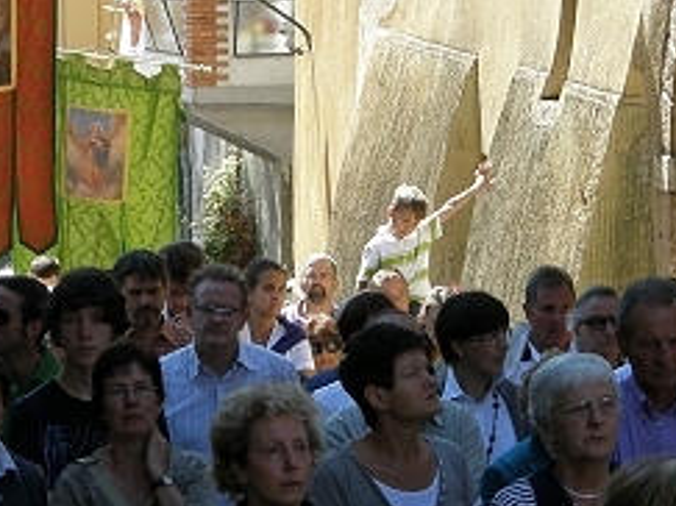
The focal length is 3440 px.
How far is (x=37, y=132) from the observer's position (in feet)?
73.6

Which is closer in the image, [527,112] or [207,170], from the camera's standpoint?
[527,112]

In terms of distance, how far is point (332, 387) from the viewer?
31.8ft

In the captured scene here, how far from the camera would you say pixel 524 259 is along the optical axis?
20534 mm

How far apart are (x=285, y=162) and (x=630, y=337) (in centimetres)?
2495

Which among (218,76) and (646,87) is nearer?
(646,87)

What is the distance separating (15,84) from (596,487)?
48.3 feet

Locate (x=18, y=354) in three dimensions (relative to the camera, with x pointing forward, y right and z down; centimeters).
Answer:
(1116, -104, 33)

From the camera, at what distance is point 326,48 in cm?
2986

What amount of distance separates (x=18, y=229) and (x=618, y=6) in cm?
493

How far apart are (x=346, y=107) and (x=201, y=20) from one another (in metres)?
3.44

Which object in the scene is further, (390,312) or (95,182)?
(95,182)

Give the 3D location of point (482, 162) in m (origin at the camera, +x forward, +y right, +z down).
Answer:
(23.35, 0.98, -0.61)

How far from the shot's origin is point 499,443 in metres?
9.34

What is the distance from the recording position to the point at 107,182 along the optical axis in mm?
27945

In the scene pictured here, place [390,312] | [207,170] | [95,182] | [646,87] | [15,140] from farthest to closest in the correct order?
[207,170], [95,182], [15,140], [646,87], [390,312]

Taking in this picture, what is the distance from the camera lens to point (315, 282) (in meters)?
16.3

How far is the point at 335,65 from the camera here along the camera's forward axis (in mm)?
29426

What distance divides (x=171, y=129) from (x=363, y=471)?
67.0 ft

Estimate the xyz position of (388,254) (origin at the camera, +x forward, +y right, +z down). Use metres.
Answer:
(18.79, 0.27, 0.01)

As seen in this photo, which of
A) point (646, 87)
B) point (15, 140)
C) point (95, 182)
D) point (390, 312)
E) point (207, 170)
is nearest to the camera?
point (390, 312)

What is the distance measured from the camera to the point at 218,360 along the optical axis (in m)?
9.96

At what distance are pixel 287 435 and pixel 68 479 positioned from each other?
146 cm
